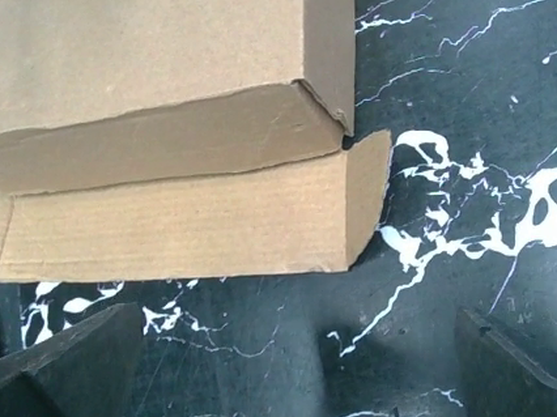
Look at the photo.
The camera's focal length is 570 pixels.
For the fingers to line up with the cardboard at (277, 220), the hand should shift 9 mm left.
